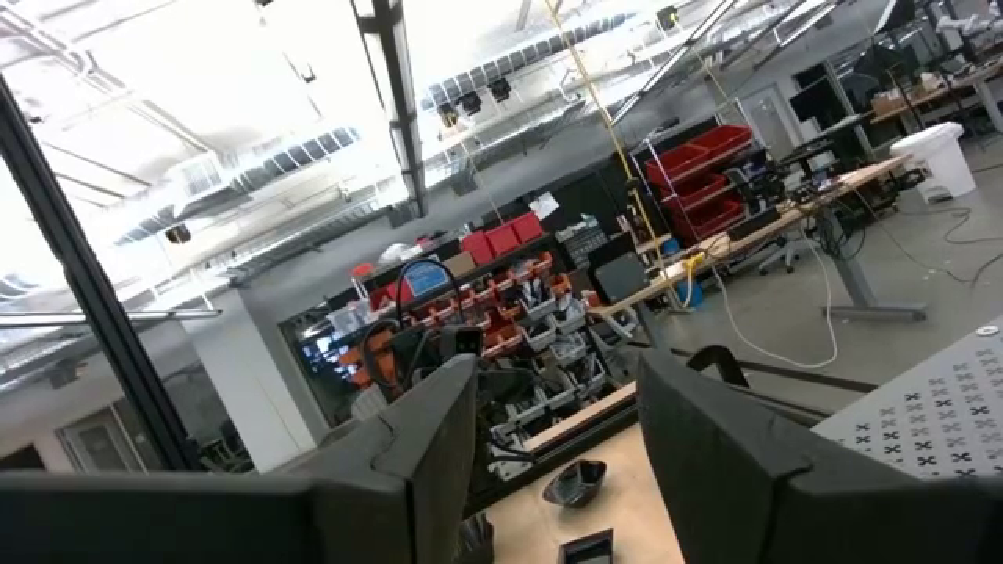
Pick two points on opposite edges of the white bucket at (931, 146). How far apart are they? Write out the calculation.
True size ≈ 58.6 cm
Edges: (923, 130), (945, 197)
Size in the image = √((945 - 923)² + (197 - 130)²) = 71 px
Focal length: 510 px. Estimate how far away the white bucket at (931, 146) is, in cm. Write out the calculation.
Distance = focal length × true size / size in the image = 510 × 58.6 / 71 = 420.9 cm
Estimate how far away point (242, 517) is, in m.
0.036
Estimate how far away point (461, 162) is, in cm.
508.3
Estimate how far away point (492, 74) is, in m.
4.381
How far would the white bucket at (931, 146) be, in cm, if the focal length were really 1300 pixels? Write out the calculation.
Distance = focal length × true size / size in the image = 1300 × 58.6 / 71 = 1073.0 cm
